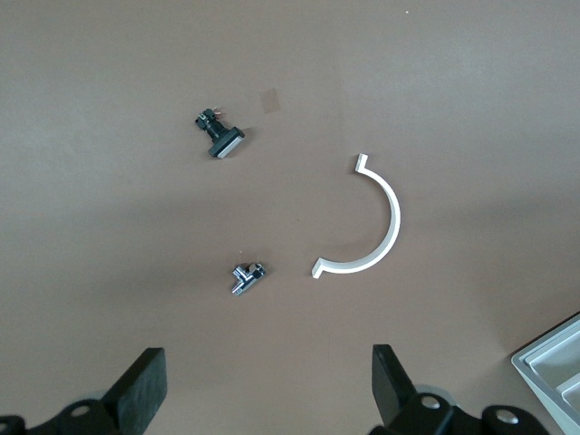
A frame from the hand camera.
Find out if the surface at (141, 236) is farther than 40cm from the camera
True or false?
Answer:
True
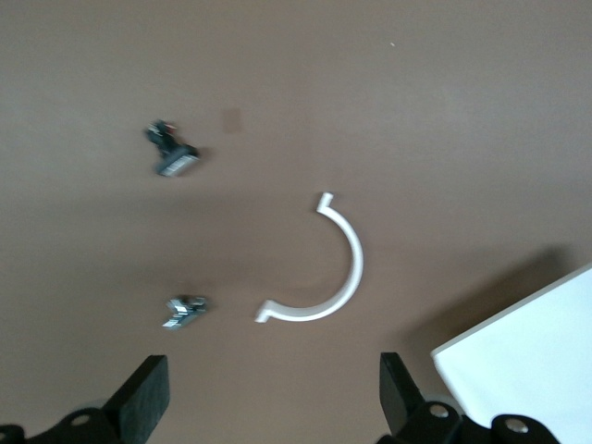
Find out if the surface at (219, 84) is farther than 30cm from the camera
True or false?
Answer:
True
